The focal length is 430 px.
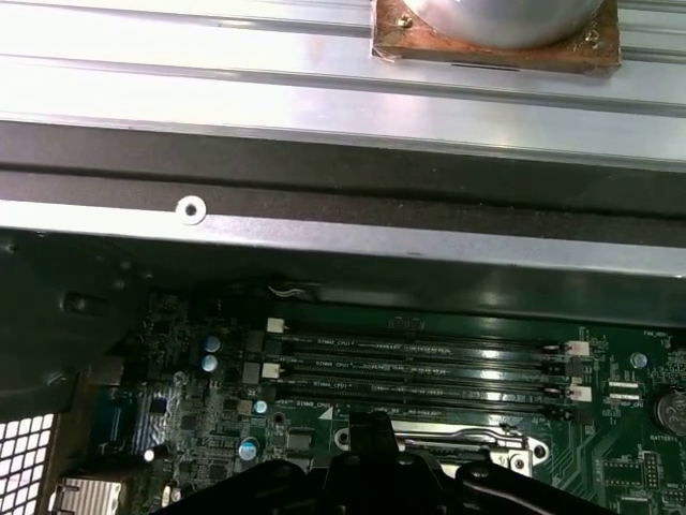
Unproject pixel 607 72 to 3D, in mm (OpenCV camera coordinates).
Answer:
(169, -121, 268)

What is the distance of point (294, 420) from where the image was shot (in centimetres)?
20.3

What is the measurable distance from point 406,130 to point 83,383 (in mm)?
218

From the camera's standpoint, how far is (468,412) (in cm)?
20.5

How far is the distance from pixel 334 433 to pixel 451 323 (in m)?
0.079

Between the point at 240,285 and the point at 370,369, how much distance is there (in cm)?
7.5

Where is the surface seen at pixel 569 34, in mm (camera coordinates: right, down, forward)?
(144, -144, 266)

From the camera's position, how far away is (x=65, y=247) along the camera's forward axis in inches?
4.71

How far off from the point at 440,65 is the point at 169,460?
27.2cm

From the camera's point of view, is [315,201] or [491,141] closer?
[315,201]

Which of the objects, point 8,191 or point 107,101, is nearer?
point 8,191

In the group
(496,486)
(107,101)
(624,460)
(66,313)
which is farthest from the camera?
(107,101)

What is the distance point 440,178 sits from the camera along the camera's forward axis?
0.071 meters

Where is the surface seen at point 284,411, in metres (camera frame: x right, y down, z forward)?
(-0.028, 0.072, 0.204)

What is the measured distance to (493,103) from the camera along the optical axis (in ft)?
0.876

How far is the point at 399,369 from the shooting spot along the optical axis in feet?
0.683

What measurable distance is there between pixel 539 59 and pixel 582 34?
0.112 feet

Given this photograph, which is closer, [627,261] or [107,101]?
[627,261]

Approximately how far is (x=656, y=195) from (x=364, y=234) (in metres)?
0.050

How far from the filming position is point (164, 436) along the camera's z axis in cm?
20.1

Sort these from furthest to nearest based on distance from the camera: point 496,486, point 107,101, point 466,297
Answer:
point 107,101
point 466,297
point 496,486

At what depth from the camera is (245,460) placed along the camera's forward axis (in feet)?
0.651

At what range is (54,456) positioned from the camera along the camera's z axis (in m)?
0.167
